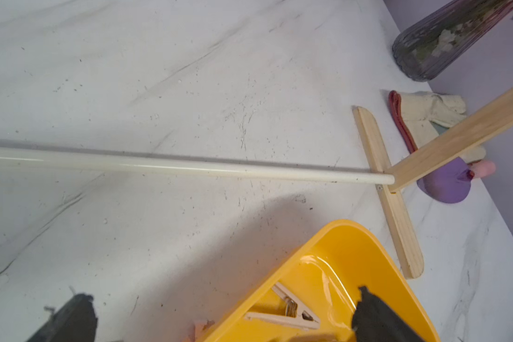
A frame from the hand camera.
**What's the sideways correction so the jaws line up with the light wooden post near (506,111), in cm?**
right by 27.1

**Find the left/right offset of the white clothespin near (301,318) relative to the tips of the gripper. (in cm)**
right by 6.4

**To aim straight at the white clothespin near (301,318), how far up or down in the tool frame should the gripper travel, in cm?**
down by 18.1

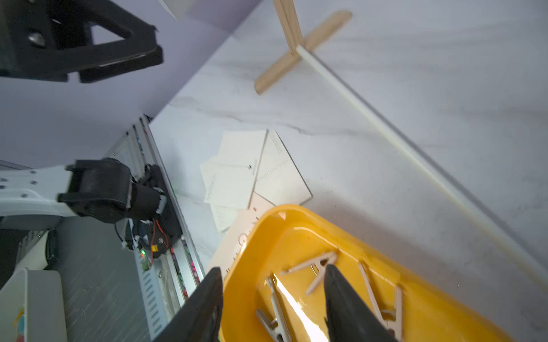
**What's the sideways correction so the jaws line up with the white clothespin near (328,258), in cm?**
right by 7.1

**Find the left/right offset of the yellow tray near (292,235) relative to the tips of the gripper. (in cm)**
right by 2.9

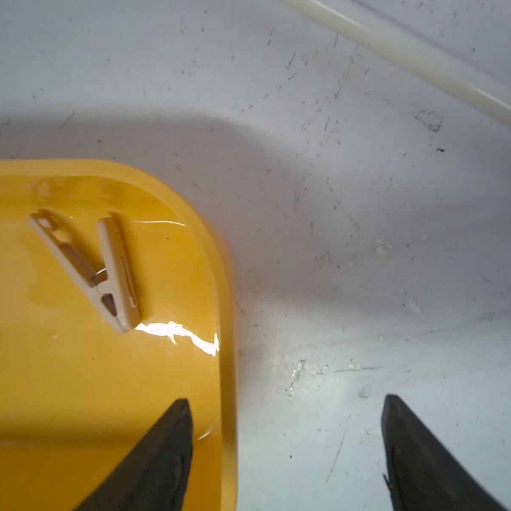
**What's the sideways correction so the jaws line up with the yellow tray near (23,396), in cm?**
left by 16.0

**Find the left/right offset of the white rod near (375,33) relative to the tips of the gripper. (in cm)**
right by 4.8

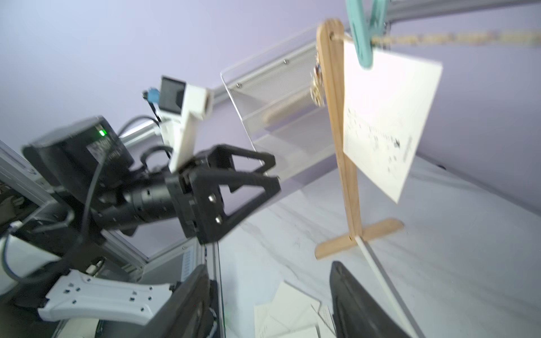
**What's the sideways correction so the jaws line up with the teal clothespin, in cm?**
right by 7.7

